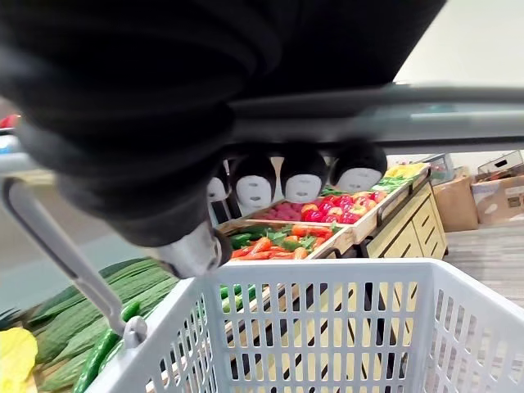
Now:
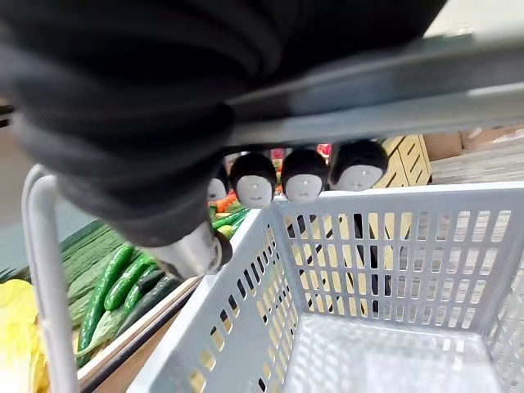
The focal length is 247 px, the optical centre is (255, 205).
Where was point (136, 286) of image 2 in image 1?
hidden
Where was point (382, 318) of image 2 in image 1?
out of view
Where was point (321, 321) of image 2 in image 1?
out of view
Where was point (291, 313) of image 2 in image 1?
out of view
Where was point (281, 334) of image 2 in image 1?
out of view
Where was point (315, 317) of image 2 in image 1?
out of view
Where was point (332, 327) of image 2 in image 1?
out of view
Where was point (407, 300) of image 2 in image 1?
out of view
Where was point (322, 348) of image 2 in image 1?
out of view
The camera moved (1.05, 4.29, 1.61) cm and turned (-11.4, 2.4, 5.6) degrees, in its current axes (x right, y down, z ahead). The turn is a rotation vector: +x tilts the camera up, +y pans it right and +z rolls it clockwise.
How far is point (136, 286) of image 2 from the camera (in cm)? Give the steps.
Same point in image 1: hidden, so can't triangulate
Estimated depth: about 39.9 cm
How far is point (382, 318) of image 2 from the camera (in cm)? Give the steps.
Same point in image 1: out of view, so can't triangulate
Estimated depth: about 30.9 cm
